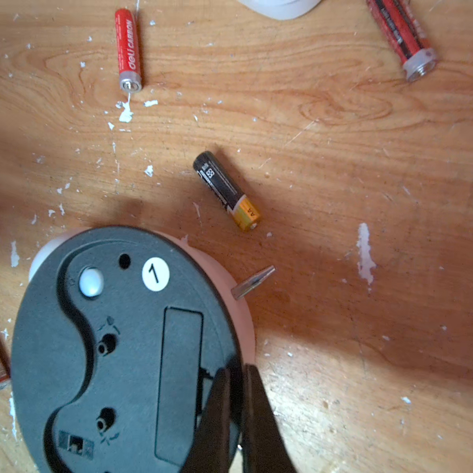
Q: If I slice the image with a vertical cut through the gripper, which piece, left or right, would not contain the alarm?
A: right
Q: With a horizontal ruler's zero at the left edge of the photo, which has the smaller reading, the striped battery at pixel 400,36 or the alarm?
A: the alarm
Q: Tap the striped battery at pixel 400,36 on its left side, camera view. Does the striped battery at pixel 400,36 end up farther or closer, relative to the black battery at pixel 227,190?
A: farther
